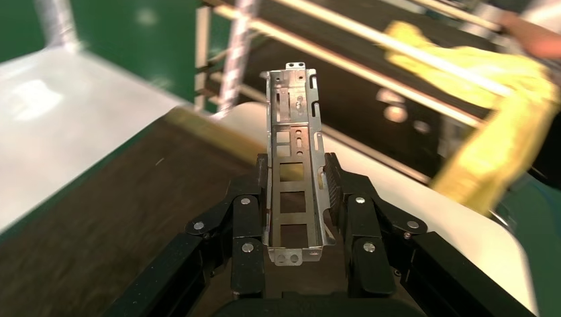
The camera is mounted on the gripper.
Operator: whats closer to the camera the point at (141, 229) or the point at (88, 299)
Tell me briefly.
Robot: The point at (88, 299) is nearer the lens.
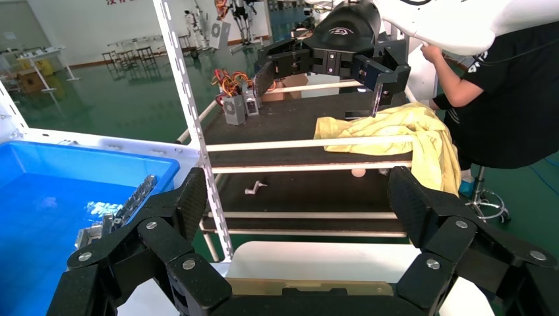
Operator: whats closer to the camera the point at (136, 263) or the point at (60, 157)
Tell me briefly.
Robot: The point at (136, 263) is nearer the lens.
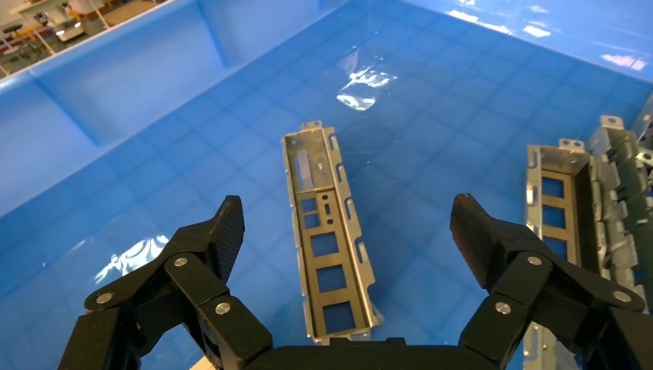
Operator: whats closer to the camera the point at (380, 350) or the point at (254, 204)
Tell me briefly.
Robot: The point at (380, 350) is nearer the lens.
